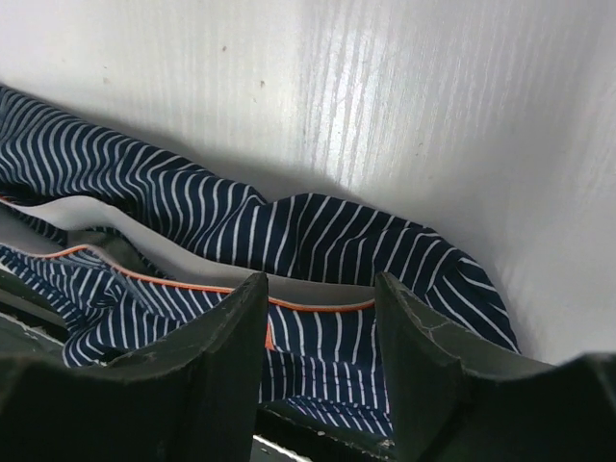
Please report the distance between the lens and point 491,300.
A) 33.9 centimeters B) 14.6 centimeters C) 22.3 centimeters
B
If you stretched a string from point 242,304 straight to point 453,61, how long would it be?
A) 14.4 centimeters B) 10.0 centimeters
B
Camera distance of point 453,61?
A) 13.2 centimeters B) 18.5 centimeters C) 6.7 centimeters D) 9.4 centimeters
A
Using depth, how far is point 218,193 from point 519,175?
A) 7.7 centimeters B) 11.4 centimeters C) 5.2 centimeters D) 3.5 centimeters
B
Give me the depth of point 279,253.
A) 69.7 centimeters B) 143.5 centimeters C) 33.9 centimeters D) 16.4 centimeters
D
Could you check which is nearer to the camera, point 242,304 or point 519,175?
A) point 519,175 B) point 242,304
B
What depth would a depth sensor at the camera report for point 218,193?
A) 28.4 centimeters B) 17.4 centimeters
B
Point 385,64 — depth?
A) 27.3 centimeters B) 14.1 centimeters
B
